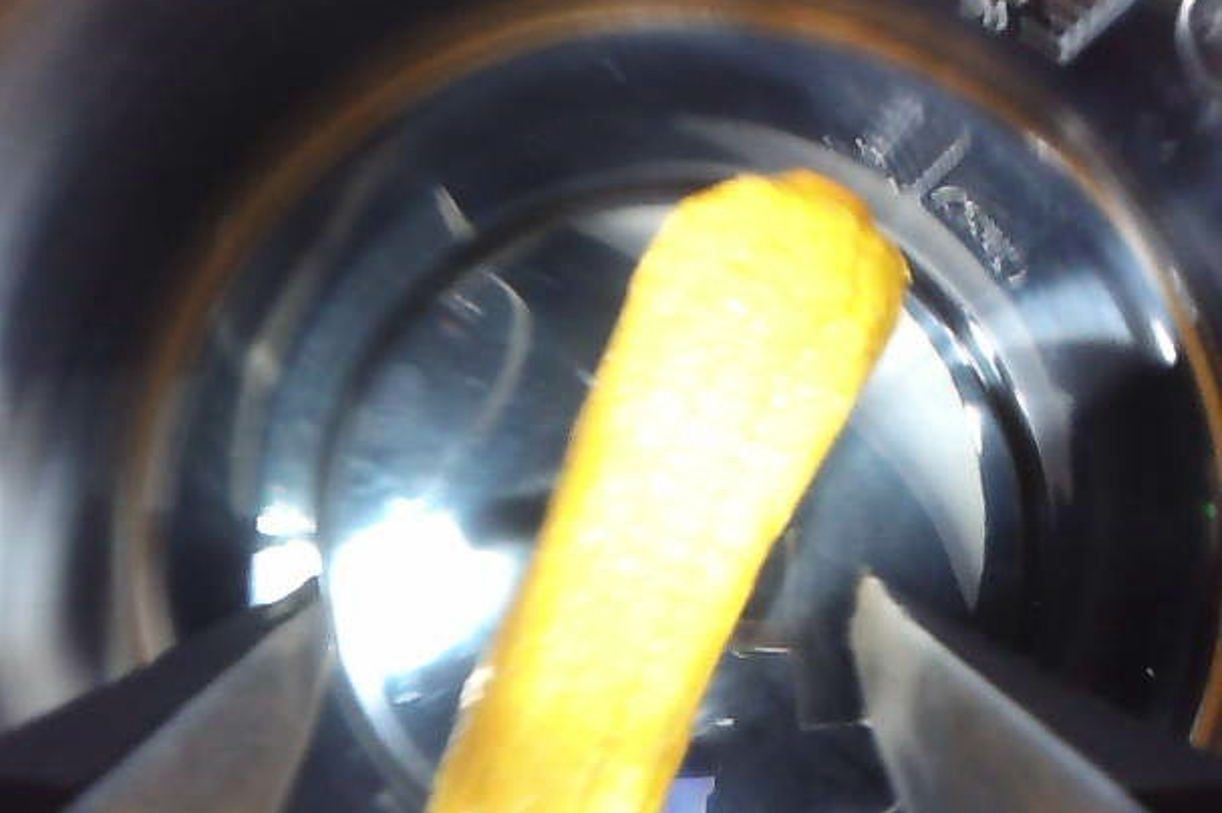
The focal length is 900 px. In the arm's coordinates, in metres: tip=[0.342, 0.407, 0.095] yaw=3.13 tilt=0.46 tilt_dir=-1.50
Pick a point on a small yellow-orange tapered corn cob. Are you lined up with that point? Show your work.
Small yellow-orange tapered corn cob: pixel (689, 526)
Going straight down, the gripper lands at: (593, 597)
Offset right in the picture: about 0.014 m
Offset up in the picture: about 0.011 m
Picture right, in the arm's axes = (cos(yaw), sin(yaw)) = (cos(3.13), sin(3.13)) = (-1.000, 0.012)
Picture up, in the arm's axes = (-sin(yaw), cos(yaw)) = (-0.012, -1.000)
Move = offset right * picture right + offset up * picture up = 0.014 * (-1.000, 0.012) + 0.011 * (-0.012, -1.000) = (-0.014, -0.011) m
New position = tip + move = (0.342, 0.407) + (-0.014, -0.011) = (0.328, 0.396) m
Distance to move = sqrt((-0.014)^2 + (-0.011)^2) = 0.018 m
Lined up (within 0.02 m)? 0.018 < 0.02, so yes
